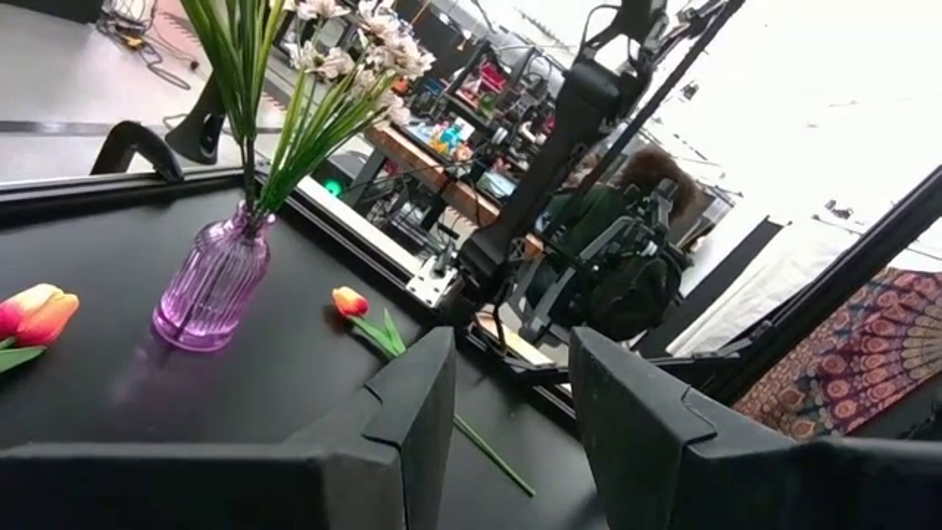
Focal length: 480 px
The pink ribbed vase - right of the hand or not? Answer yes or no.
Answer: no
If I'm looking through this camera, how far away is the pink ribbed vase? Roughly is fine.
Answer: Around 376 mm.
